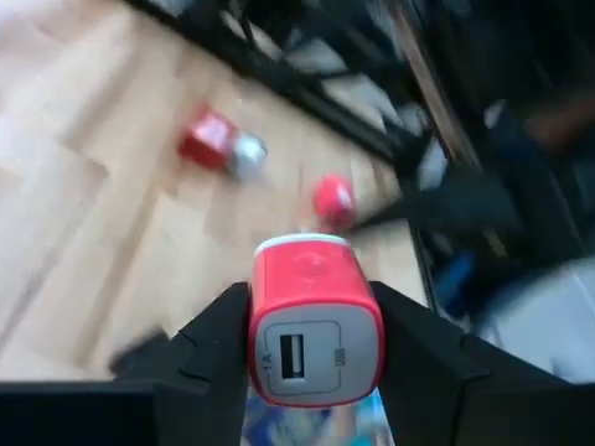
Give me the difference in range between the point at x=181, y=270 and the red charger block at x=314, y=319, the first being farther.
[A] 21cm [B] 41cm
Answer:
A
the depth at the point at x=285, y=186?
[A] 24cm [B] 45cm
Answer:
B
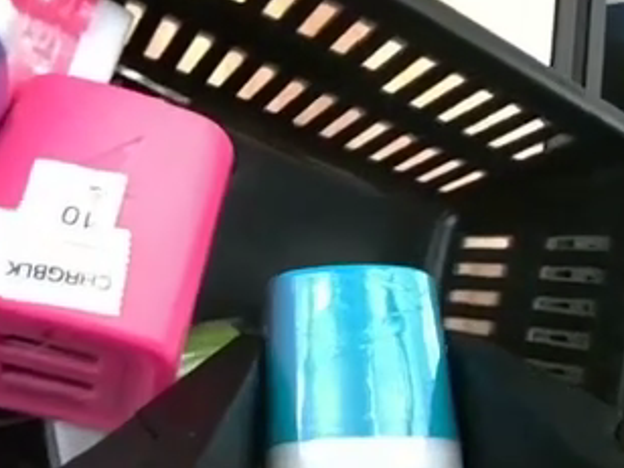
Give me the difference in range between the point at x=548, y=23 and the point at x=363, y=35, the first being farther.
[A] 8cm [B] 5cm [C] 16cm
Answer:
A
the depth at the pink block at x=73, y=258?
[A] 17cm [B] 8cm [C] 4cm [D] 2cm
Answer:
B
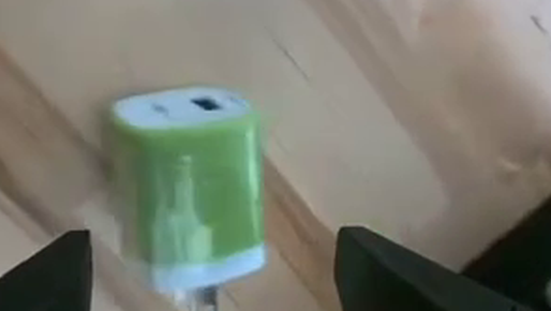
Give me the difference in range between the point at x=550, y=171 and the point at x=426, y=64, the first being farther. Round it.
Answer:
3cm
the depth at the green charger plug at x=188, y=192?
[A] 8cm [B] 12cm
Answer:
B
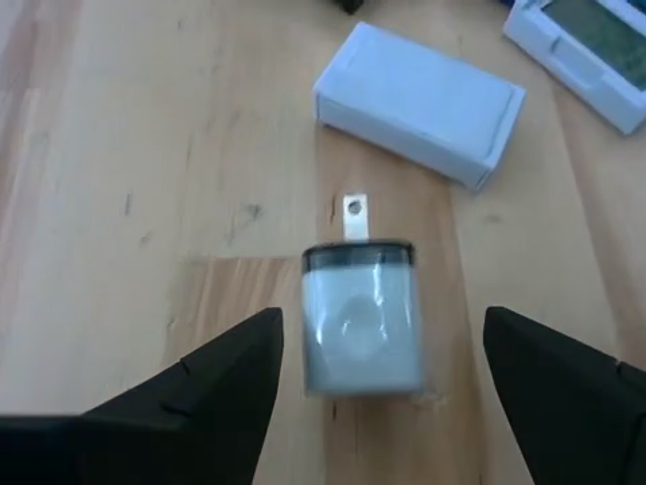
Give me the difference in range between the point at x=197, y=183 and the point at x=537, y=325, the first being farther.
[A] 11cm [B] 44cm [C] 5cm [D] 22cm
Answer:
C
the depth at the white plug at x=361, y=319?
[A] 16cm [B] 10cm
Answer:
B
